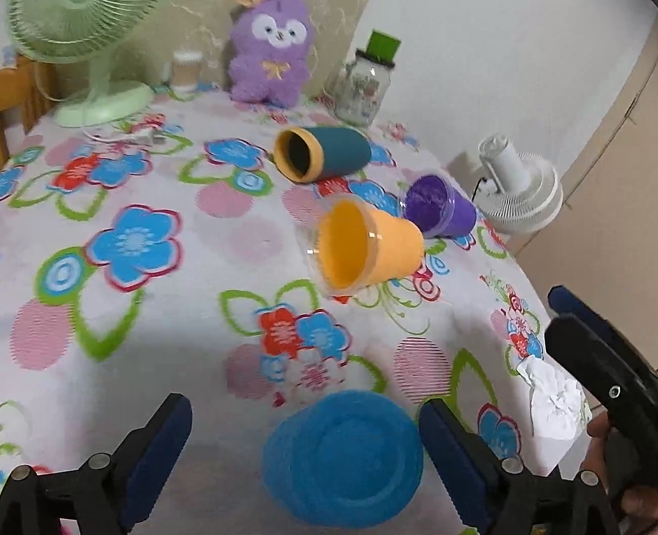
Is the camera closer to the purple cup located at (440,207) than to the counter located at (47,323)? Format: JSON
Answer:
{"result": false}
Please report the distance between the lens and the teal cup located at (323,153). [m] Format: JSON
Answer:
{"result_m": 0.310}
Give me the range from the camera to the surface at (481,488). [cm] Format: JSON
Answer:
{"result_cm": 5.9}
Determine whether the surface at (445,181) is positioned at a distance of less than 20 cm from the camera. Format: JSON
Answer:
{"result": false}
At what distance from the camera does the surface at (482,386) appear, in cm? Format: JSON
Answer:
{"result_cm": 24.2}
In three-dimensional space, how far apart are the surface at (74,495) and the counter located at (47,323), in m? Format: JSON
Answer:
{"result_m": 0.174}
